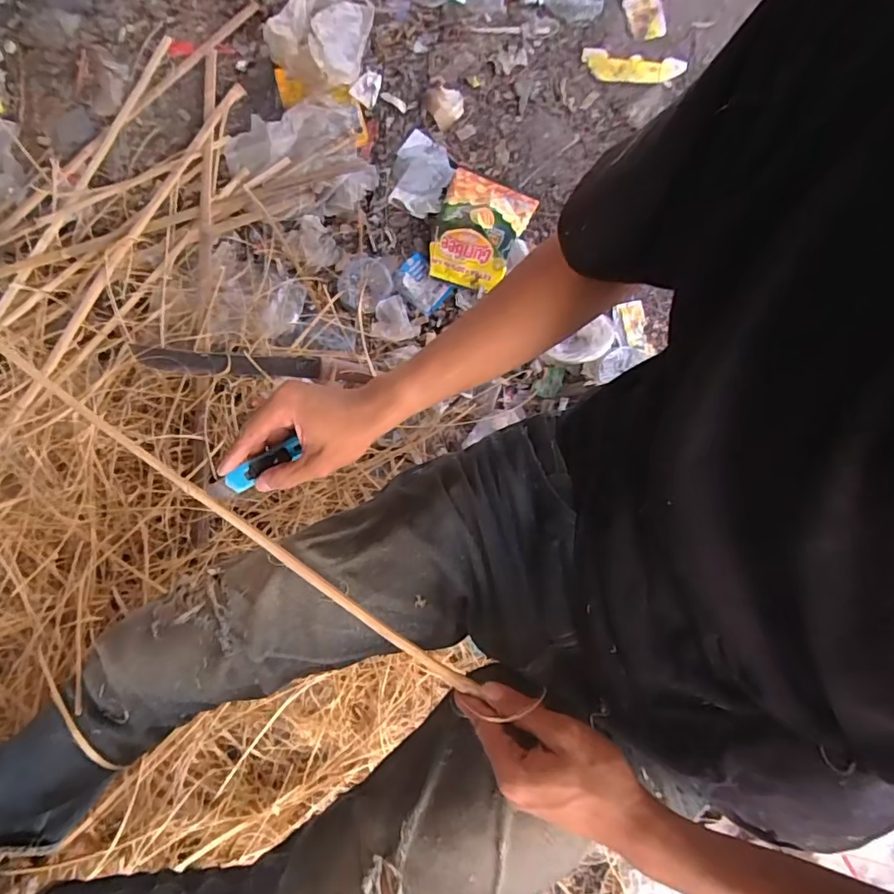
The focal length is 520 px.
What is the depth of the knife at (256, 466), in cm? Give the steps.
Edges: (213, 496), (300, 441)
Real span parallel to the image plane: about 9.5 cm
Span in pixels = sqrt((300 - 213)^2 + (496 - 441)^2) = 103 px
Depth = focal length * real span / span in pixels = 520 * 9.5 / 103 = 48.0 cm
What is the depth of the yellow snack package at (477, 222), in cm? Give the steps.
Edges: (498, 183), (455, 285)
Real span parallel to the image plane: about 18.4 cm
Span in pixels = sqrt((498 - 455)^2 + (285 - 183)^2) = 111 px
Depth = focal length * real span / span in pixels = 520 * 18.4 / 111 = 86.2 cm
